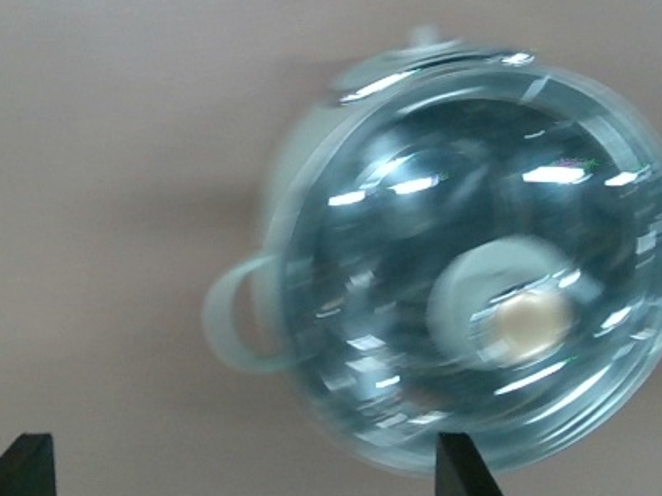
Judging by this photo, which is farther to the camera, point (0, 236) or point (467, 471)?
point (0, 236)

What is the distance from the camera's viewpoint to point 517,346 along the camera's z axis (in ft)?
1.057

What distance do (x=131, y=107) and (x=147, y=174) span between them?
49 millimetres

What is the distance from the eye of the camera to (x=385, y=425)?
1.328ft

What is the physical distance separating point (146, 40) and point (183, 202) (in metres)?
0.118

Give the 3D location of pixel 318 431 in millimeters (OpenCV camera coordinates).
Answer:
(-11, 149, 541)

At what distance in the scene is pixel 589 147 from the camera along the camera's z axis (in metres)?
0.370

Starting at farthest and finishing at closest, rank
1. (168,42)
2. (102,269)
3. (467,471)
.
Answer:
(102,269), (168,42), (467,471)

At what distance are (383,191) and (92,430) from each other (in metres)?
0.312

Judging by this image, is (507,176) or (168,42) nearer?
(507,176)

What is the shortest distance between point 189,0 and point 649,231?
0.326 metres

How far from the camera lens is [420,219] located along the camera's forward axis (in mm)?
395

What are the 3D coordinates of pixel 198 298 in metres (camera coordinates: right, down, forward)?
(-0.102, 0.038, 0.494)

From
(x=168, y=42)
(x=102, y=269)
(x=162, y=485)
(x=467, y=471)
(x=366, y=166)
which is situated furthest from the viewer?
(x=162, y=485)

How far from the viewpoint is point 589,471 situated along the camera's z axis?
0.586 metres

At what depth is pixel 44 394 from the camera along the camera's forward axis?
19.69 inches

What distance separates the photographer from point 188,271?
487 millimetres

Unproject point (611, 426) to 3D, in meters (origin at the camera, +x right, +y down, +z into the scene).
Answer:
(0.236, 0.150, 0.575)

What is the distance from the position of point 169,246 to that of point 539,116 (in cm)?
27.3

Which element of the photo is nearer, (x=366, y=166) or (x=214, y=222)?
(x=366, y=166)

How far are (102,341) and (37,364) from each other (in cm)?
5.4

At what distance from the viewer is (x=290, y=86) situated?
1.498ft

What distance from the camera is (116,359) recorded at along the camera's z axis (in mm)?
500
